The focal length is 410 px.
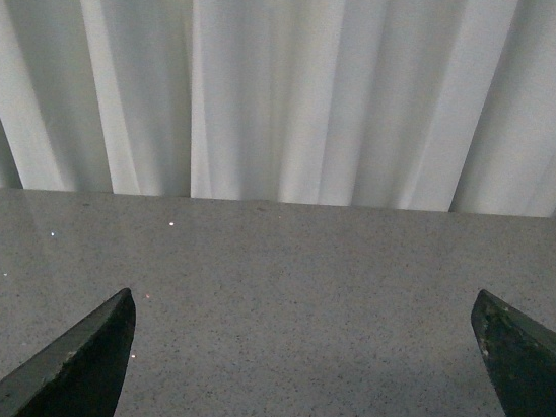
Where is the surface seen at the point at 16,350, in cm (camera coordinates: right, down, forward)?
(-26.1, 14.2, 38.7)

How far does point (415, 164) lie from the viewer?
2.067ft

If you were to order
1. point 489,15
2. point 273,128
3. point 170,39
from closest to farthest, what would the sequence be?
point 489,15 < point 170,39 < point 273,128

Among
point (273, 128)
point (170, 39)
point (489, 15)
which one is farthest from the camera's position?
point (273, 128)

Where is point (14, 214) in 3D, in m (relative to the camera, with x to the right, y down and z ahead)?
(-0.402, 0.009, 0.599)

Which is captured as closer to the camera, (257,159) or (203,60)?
(203,60)

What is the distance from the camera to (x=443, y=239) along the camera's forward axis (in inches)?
23.87

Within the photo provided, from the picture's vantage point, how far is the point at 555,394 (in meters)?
0.075

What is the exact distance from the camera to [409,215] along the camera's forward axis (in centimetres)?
66.0

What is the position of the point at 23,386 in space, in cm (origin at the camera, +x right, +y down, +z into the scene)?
(-4.2, 2.9, 6.4)

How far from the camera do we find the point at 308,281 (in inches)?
19.85

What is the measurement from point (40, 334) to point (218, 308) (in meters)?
0.187

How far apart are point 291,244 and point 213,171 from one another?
0.174 m

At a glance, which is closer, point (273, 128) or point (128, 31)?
point (128, 31)

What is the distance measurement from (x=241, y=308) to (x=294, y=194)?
25.7 centimetres

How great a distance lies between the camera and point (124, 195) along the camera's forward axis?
2.187 ft

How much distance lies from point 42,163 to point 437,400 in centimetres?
63.6

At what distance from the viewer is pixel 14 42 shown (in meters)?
0.522

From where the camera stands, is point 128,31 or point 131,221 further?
point 131,221

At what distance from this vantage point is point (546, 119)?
1.912 feet

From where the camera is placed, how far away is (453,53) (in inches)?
21.02

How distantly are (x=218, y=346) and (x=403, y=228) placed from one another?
1.147ft

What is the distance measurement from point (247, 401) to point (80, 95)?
49.4 centimetres
